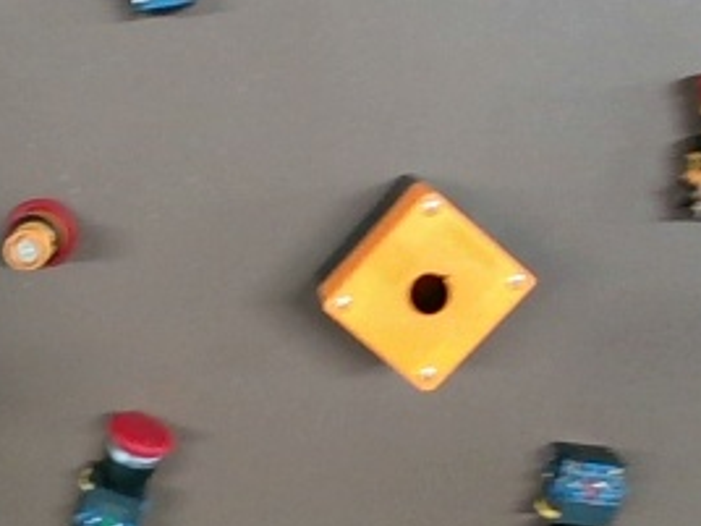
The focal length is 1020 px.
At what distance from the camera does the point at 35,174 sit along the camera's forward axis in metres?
0.54

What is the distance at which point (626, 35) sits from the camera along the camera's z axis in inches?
22.05

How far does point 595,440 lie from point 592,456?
1.5cm

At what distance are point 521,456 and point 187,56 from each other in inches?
11.80

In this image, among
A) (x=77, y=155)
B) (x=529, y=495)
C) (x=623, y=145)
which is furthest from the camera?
(x=529, y=495)

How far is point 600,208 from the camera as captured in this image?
0.58 metres

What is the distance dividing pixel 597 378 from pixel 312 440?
0.545 ft

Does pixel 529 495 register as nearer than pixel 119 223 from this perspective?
No

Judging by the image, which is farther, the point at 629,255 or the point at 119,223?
the point at 629,255

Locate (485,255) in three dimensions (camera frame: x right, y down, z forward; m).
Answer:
(0.064, -0.004, 0.513)

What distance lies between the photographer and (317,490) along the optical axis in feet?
1.97

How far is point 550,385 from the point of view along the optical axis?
603mm

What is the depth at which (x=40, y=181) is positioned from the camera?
0.54 meters

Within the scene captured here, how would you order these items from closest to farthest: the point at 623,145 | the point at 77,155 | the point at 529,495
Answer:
1. the point at 77,155
2. the point at 623,145
3. the point at 529,495

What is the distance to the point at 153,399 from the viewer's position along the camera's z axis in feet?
1.89

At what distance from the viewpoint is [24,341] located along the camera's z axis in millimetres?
558

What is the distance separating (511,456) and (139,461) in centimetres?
21.6

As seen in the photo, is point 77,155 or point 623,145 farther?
point 623,145

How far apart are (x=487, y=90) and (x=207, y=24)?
153 mm

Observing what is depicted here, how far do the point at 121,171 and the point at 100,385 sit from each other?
12.5 cm

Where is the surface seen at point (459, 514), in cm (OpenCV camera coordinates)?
(6.2, 14.8, 61.6)

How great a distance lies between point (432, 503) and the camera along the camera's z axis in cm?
61.3

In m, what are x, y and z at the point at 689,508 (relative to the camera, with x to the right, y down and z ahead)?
(0.196, 0.145, 0.633)
